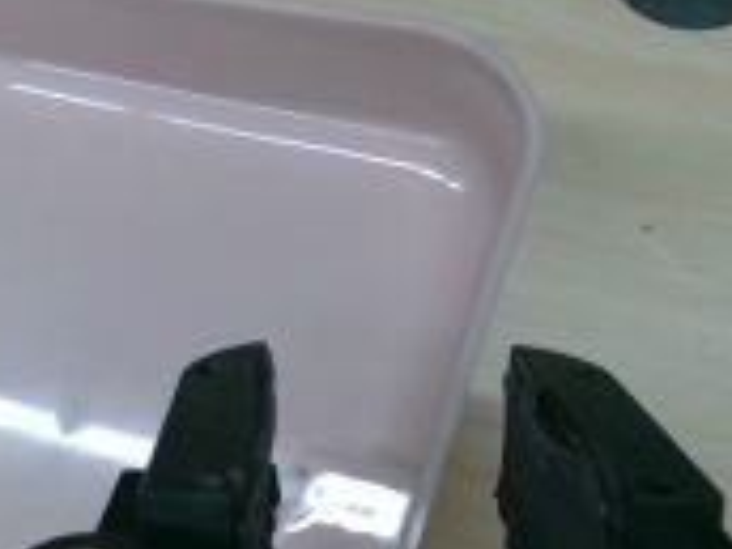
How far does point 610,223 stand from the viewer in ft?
0.81

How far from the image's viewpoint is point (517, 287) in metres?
0.24

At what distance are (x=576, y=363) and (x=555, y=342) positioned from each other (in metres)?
0.14

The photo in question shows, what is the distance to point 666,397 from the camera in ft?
0.75

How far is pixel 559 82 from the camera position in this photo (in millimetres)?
266

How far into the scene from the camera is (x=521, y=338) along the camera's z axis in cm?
23.9

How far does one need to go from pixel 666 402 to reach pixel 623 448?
0.513 ft

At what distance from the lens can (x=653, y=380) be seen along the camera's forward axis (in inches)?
9.07

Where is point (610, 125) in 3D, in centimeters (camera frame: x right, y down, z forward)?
(6.5, -4.0, 25.9)

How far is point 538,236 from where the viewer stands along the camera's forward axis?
249mm

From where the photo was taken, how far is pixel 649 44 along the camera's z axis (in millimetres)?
266

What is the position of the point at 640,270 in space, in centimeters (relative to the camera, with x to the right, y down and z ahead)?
(7.0, -0.1, 24.2)

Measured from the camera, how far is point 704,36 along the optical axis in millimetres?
265

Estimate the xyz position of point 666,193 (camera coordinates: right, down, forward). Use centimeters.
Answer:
(7.8, -2.1, 24.9)
